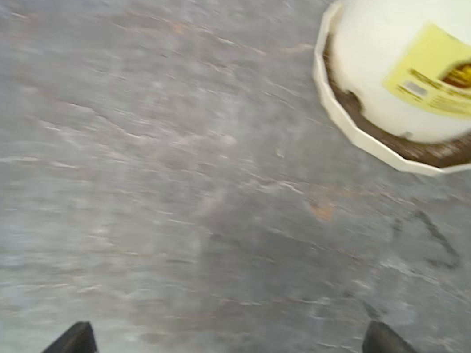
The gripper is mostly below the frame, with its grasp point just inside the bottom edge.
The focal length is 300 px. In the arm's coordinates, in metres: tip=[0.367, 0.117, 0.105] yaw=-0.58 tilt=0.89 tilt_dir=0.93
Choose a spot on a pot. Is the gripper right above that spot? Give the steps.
Pot: pixel (444, 5)
Spot straight below the gripper: (215, 329)
Error right in the image: about 0.102 m
Error up in the image: about 0.135 m
Image right, in the arm's axes = (cos(yaw), sin(yaw)) = (cos(-0.58), sin(-0.58)) = (0.836, -0.548)
Image up, in the arm's axes = (-sin(yaw), cos(yaw)) = (0.548, 0.836)
Move = error right * image right + error up * image up = 0.102 * (0.836, -0.548) + 0.135 * (0.548, 0.836) = (0.159, 0.057) m
New position = tip + move = (0.367, 0.117) + (0.159, 0.057) = (0.526, 0.174) m
Distance to move = sqrt(0.159^2 + 0.057^2) = 0.169 m
Lined up (within 0.02 m)? 0.169 >= 0.02, so no
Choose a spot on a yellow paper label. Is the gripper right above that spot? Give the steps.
Yellow paper label: pixel (461, 71)
Spot straight below the gripper: (215, 329)
Error right in the image: about 0.119 m
Error up in the image: about 0.115 m
Image right, in the arm's axes = (cos(yaw), sin(yaw)) = (cos(-0.58), sin(-0.58)) = (0.836, -0.548)
Image up, in the arm's axes = (-sin(yaw), cos(yaw)) = (0.548, 0.836)
Move = error right * image right + error up * image up = 0.119 * (0.836, -0.548) + 0.115 * (0.548, 0.836) = (0.163, 0.031) m
New position = tip + move = (0.367, 0.117) + (0.163, 0.031) = (0.530, 0.148) m
Distance to move = sqrt(0.163^2 + 0.031^2) = 0.166 m
Lined up (within 0.02 m)? 0.166 >= 0.02, so no
